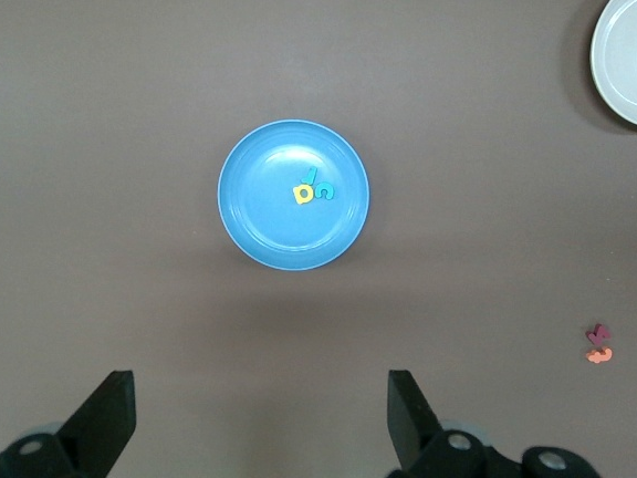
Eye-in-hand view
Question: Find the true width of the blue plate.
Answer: around 19.6 cm

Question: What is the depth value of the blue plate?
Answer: around 57.2 cm

